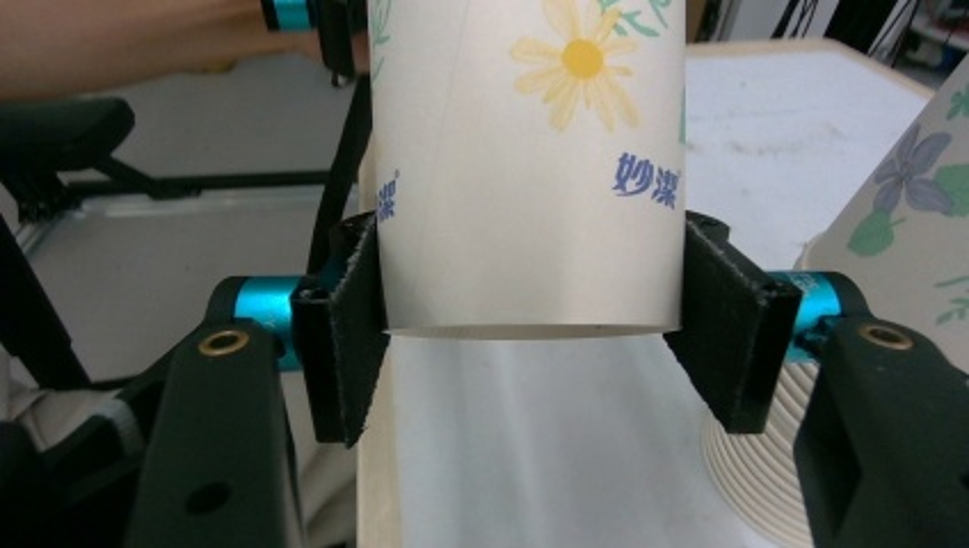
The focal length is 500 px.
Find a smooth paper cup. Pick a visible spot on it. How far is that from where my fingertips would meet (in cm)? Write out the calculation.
Where the fingertips would meet: at (523, 302), depth ≈ 11.2 cm
Smooth paper cup: at (526, 142), depth ≈ 7.2 cm
Ahead = object depth − fingertip depth = 7.2 − 11.2 = -4.0 cm
Right of the fingertips ≈ -0.3 cm
Down from the fingertips ≈ -2.6 cm
Total distance = √(ahead² + right² + down²) = √((-4.0)² + (-0.3)² + (-2.6)²) = 4.8 cm
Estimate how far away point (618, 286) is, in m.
0.074
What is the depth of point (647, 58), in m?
0.077
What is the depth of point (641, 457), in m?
0.208
